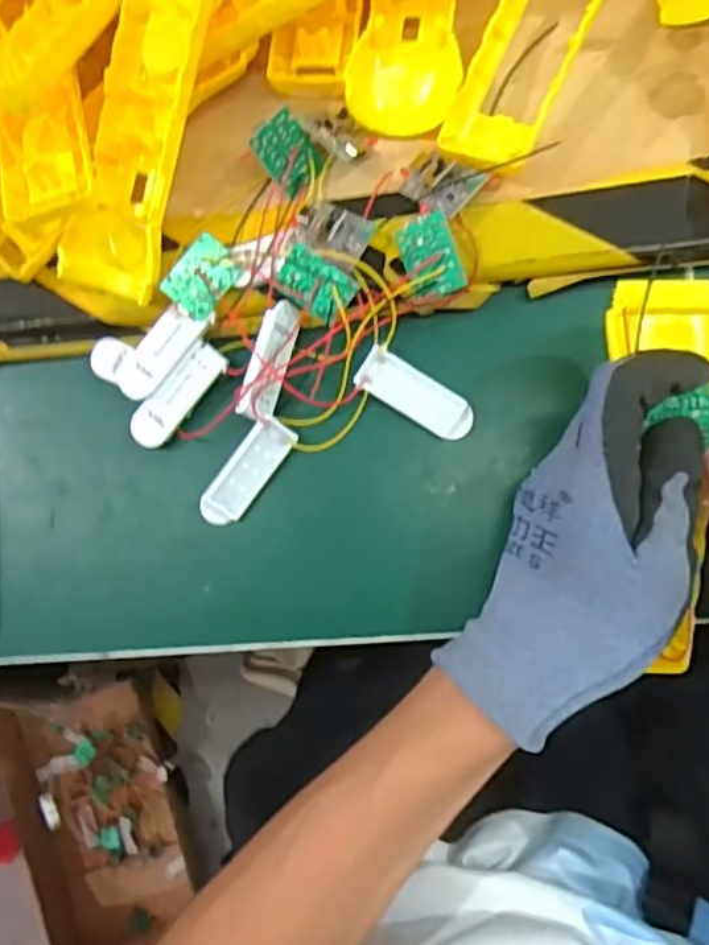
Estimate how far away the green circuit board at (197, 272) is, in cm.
35.7
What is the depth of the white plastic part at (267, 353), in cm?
35.6
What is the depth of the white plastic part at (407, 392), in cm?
35.3
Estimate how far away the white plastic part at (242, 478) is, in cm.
36.4
